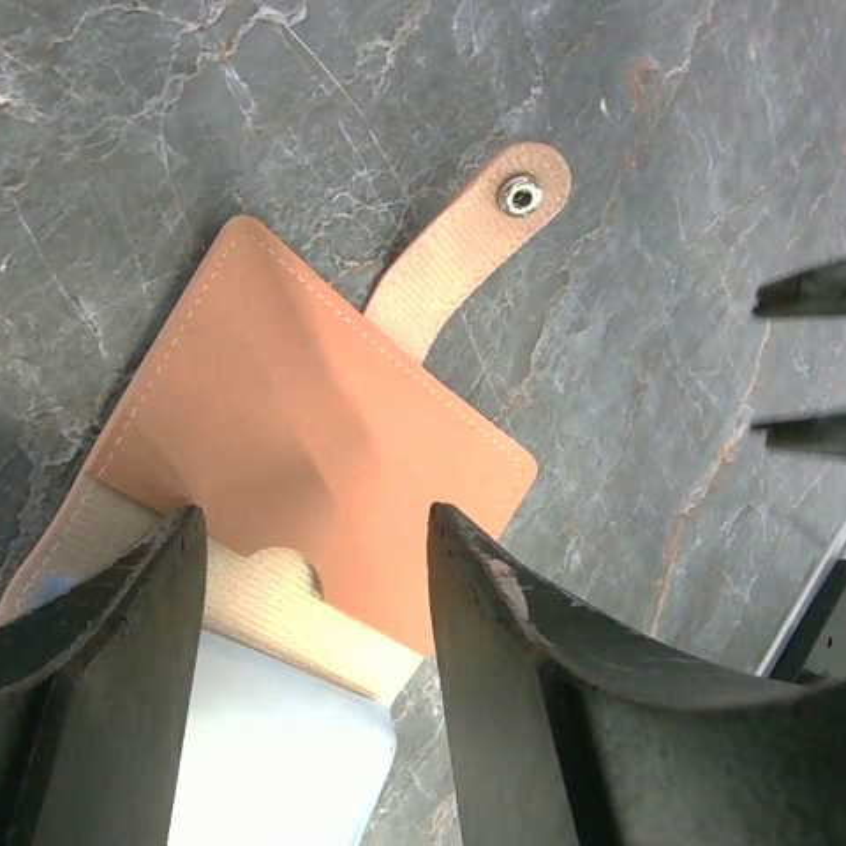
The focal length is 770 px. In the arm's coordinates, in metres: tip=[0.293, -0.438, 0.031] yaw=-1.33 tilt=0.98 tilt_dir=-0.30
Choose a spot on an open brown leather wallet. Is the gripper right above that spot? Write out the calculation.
Open brown leather wallet: pixel (321, 423)
Spot straight below the gripper: (267, 508)
Gap right in the image ≈ 0.014 m
Gap up in the image ≈ 0.017 m
Image right, in the arm's axes = (cos(yaw), sin(yaw)) = (cos(-1.33), sin(-1.33)) = (0.238, -0.971)
Image up, in the arm's axes = (-sin(yaw), cos(yaw)) = (0.971, 0.238)
Move = gap right × image right + gap up × image up = 0.014 × (0.238, -0.971) + 0.017 × (0.971, 0.238) = (0.020, -0.010) m
New position = tip + move = (0.293, -0.438) + (0.020, -0.010) = (0.313, -0.448) m
Distance to move = √(0.020² + (-0.010)²) = 0.022 m
Lined up (within 0.02 m)? 0.022 ≥ 0.02, so no
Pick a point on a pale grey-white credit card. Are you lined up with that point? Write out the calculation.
Pale grey-white credit card: pixel (277, 748)
Spot straight below the gripper: (267, 508)
Gap right in the image ≈ 0.000 m
Gap up in the image ≈ -0.051 m
Image right, in the arm's axes = (cos(yaw), sin(yaw)) = (cos(-1.33), sin(-1.33)) = (0.238, -0.971)
Image up, in the arm's axes = (-sin(yaw), cos(yaw)) = (0.971, 0.238)
Move = gap right × image right + gap up × image up = 0.000 × (0.238, -0.971) + (-0.051) × (0.971, 0.238) = (-0.050, -0.012) m
New position = tip + move = (0.293, -0.438) + (-0.050, -0.012) = (0.243, -0.450) m
Distance to move = √((-0.050)² + (-0.012)²) = 0.051 m
Lined up (within 0.02 m)? 0.051 ≥ 0.02, so no
